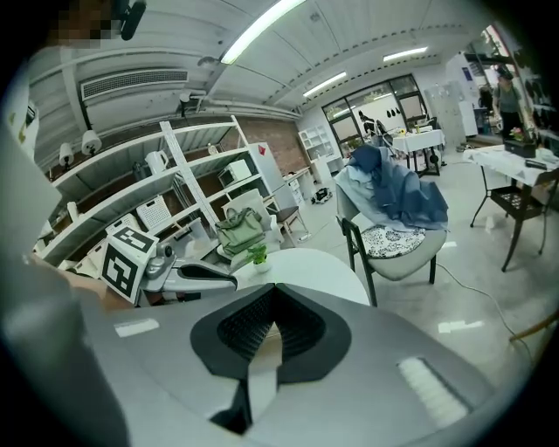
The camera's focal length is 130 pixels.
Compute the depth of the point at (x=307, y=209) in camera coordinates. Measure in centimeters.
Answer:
258.9 centimeters
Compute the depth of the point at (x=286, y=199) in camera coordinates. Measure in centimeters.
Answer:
228.5 centimeters
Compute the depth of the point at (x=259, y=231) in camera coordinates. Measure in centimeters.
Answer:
119.7 centimeters
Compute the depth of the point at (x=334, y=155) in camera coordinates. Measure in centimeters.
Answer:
387.5 centimeters
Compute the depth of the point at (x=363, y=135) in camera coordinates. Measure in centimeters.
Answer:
345.0 centimeters
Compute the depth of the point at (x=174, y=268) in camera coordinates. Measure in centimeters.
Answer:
16.6 centimeters
